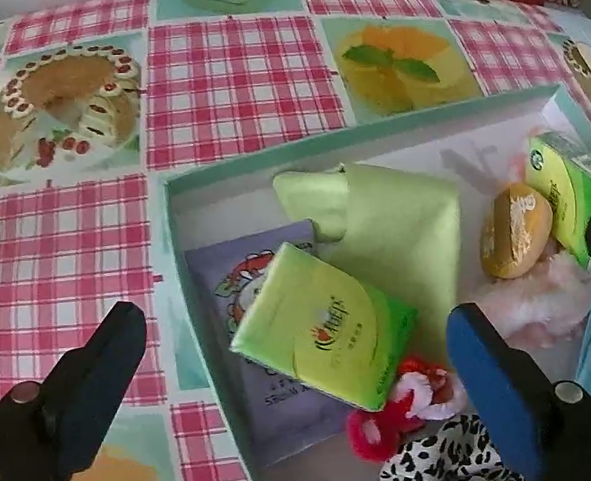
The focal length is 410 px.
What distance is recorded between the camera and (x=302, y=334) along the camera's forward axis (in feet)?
0.491

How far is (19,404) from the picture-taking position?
6.5cm

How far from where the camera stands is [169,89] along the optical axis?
0.239m

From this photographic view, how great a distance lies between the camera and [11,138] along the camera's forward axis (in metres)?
0.213

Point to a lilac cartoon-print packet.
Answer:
(252, 272)

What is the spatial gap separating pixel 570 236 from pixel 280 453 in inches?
6.63

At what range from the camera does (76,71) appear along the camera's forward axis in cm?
23.5

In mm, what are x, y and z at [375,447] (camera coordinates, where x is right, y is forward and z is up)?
(31, 145, -82)

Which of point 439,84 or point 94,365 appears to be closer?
point 94,365

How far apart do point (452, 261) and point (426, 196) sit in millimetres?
30

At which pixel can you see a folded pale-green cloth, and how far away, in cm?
(396, 232), 17.0 cm

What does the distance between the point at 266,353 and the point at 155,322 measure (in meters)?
0.068

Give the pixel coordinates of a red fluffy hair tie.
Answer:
[403,413]

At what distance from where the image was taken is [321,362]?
14.9cm

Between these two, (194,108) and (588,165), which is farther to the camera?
(194,108)

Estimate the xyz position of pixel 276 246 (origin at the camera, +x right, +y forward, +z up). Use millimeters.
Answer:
(-8, 185, -3)

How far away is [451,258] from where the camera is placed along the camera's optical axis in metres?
0.168

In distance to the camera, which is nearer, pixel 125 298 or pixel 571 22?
pixel 125 298

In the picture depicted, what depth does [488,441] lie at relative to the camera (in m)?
0.140

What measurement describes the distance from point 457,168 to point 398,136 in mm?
46

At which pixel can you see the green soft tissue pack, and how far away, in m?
(326, 336), 0.151 m

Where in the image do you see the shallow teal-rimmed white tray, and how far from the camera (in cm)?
(363, 131), 21.0 cm
